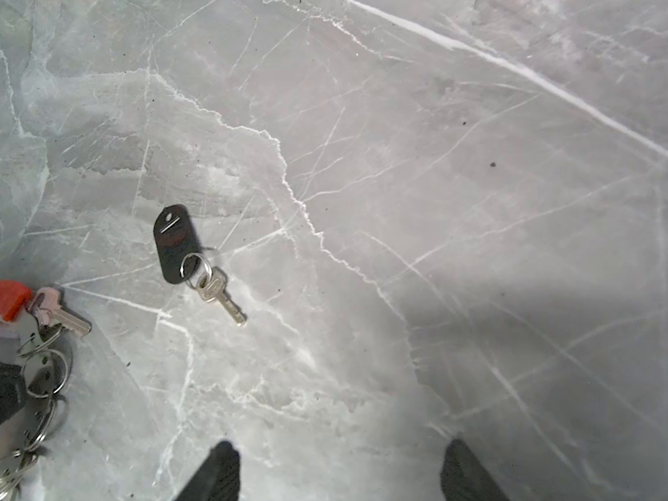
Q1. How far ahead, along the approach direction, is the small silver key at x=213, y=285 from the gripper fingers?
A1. About 9.9 centimetres.

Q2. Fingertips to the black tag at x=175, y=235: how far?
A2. About 15.3 centimetres.

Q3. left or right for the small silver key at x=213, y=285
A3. Left.

